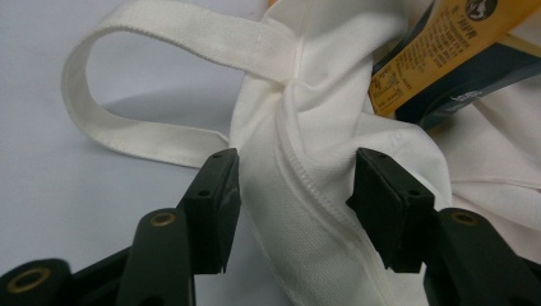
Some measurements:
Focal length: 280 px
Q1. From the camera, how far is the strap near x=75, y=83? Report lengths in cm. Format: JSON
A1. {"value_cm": 12.5}

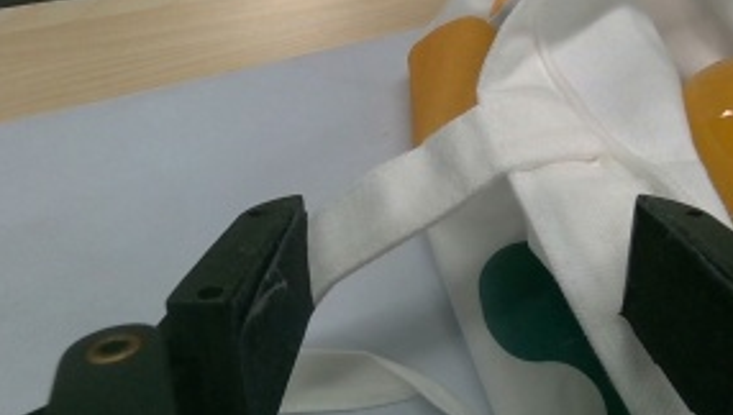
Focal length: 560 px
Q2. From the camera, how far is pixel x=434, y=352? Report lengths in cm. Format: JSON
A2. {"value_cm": 23.2}

